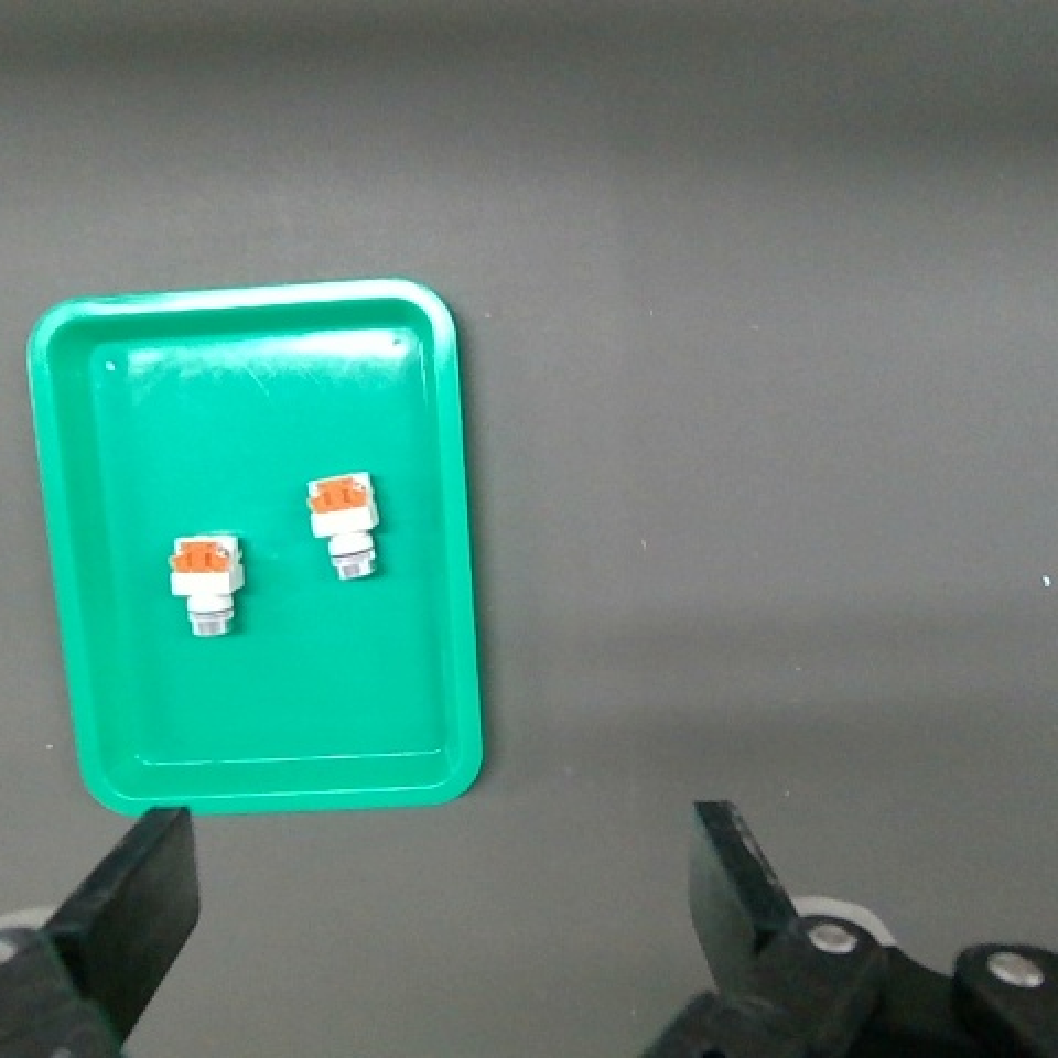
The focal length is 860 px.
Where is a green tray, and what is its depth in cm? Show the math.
Pixel: (192, 413)
Edge pixels: (238, 290), (272, 809)
Apparent size = sqrt((272 - 238)^2 + (809 - 290)^2) = 520 px
True size ≈ 33.2 cm
Depth = focal length * true size / apparent size = 860 * 33.2 / 520 = 54.9 cm
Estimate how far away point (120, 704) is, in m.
0.570
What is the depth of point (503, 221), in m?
0.530
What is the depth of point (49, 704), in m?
0.581
